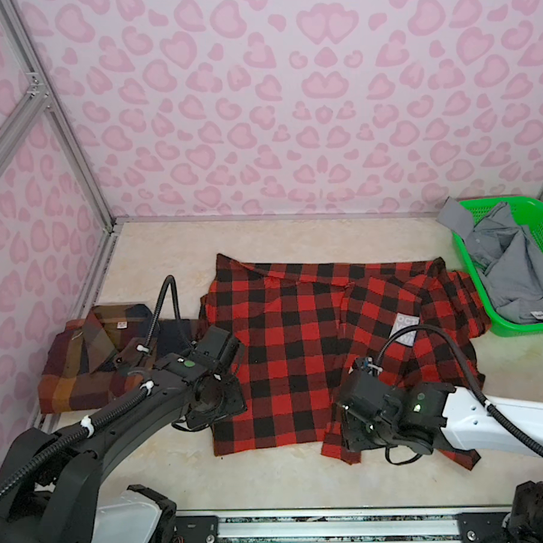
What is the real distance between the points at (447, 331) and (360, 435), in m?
0.363
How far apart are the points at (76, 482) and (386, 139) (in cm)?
92.6
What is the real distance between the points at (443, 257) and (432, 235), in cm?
9.3
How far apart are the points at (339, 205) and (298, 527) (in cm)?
77.9
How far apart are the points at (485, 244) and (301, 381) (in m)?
0.569
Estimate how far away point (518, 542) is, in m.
0.651
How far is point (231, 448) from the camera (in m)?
0.839
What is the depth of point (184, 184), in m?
1.180
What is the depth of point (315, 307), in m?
1.041
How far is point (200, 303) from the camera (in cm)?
104.0
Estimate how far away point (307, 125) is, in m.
1.054
